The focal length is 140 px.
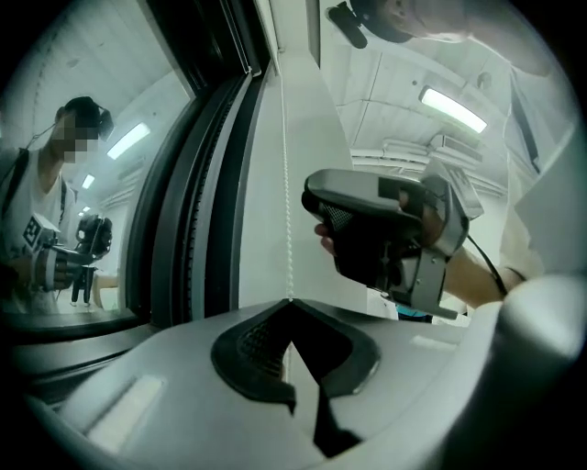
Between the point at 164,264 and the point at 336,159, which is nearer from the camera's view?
the point at 164,264

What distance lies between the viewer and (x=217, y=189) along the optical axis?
0.776 feet

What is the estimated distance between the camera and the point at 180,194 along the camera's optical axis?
188mm

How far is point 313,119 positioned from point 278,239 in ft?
1.089

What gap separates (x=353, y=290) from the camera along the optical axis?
213 millimetres

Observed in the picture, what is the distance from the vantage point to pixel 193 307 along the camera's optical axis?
0.161m

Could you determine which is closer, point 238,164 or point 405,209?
point 405,209

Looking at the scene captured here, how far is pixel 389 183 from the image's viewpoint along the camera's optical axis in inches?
3.58

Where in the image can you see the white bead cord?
(289, 240)

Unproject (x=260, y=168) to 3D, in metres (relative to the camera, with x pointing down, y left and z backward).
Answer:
(-0.143, 0.069, -0.286)

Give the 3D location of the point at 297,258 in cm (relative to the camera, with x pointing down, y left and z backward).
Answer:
(4.4, -1.1, -23.5)

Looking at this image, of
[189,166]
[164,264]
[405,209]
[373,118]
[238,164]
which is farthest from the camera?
[373,118]

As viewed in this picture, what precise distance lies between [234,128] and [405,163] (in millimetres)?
2421

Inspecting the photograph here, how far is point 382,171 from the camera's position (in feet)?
6.209

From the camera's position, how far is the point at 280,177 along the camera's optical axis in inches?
10.86

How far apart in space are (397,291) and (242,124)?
420 mm

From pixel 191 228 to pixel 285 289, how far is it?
18.3 centimetres

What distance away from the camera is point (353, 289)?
0.213 m
